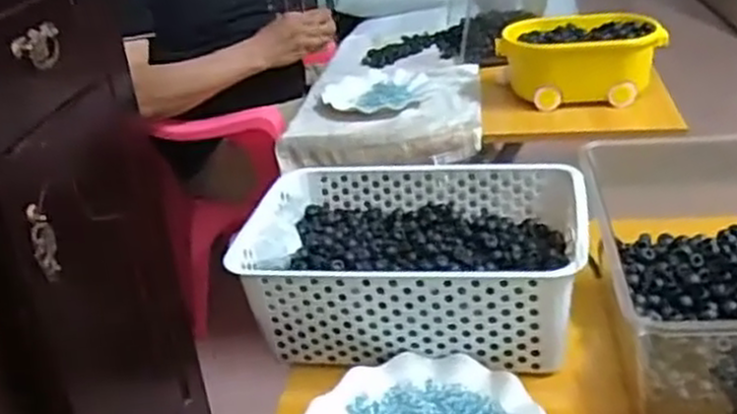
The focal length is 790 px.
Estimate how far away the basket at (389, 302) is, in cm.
75.8
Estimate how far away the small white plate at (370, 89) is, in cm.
134.3
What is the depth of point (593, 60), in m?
1.20
